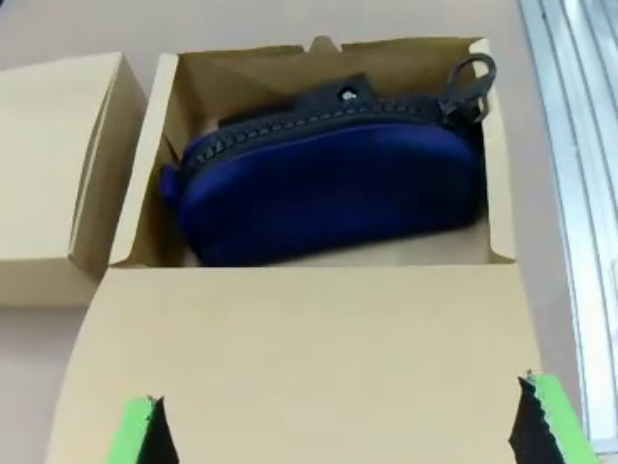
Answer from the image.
Estimate the camera's range to point <59, 180>. Report lengths in metres.
approx. 0.393 metres
For this image, determine the depth of point <382, 153>. Report lengths in metres.
approx. 0.377 metres
I need the actual distance from point <353, 311> to point <121, 131>, not the on-screen one. Report lengths in metres.
approx. 0.243 metres
I want to know how far point <42, 133> is from the camera. Report lengths in metres.
approx. 0.417 metres
how much deeper in the frame is point <121, 131> than point <353, 311>
Report lengths in metres.
approx. 0.132 metres
How far away does point <612, 379> sit from the point where this was shot in metres?
approx. 0.491 metres
